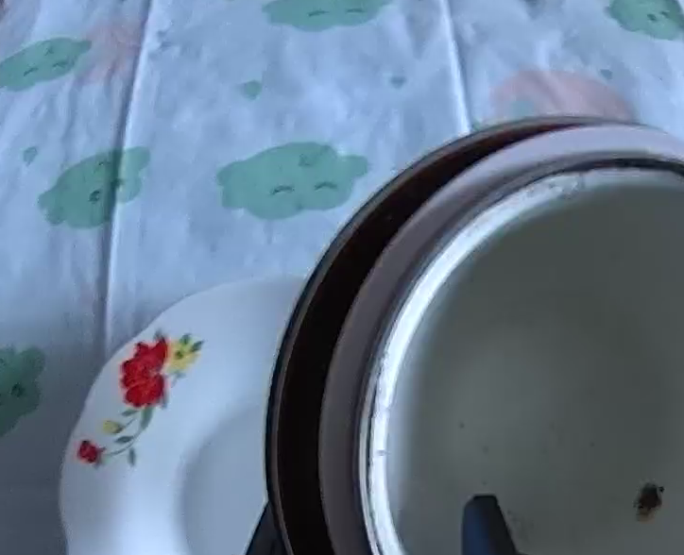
Compute the norm of the vector from the flowered plate at (172, 461) to the tablecloth at (302, 121). In inches, please. Tell me briefly.
7.0 inches

How much greater is the camera distance to the spot at pixel (382, 17) than to the spot at pixel (272, 463)? In inches, please. Tell me briefly.
Approximately 8.8 inches.

Work out how far the flowered plate at (172, 461) is from the camera's viewpoint. In inches, please. Tell me briefly.
I'd say 8.9 inches.

how far away is the spot at pixel (601, 69) from the spot at pixel (610, 236)
In inches, please. Tell me briefly.
Approximately 9.4 inches.

How far is the tablecloth at (302, 121) from me, looking through this camera? In inches, please. Tell me briefly.
11.5 inches, roughly.

So how far away from us is the spot at pixel (44, 454) in this picture? In inches, please. Tell me briefly.
That's 9.6 inches.

Tell me how far into the scene the spot at pixel (601, 69) sits, measured from the camera. In inches, please. Tell me briefly.
About 11.8 inches.

How far is the spot at pixel (610, 236) from where the picture was taken? In inches, please. Tell me briefly.
It's roughly 4.4 inches from the lens.

